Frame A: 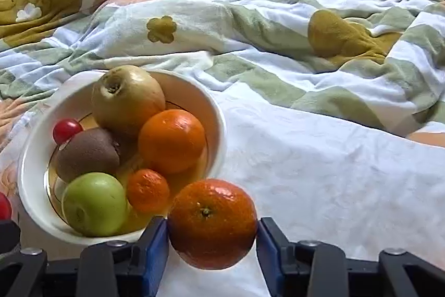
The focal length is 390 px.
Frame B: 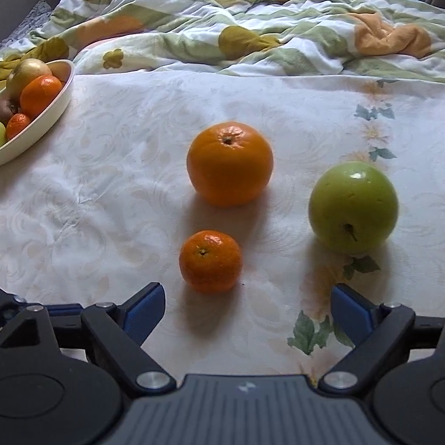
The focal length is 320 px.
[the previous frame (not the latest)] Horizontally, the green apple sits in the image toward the left.
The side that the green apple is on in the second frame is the right.
